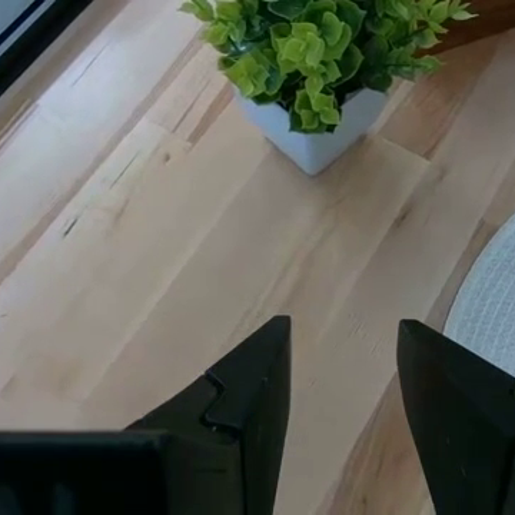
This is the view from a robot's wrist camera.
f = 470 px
the potted plant less than 200 millimetres from the end effector fingertips
1. Yes
2. No
1
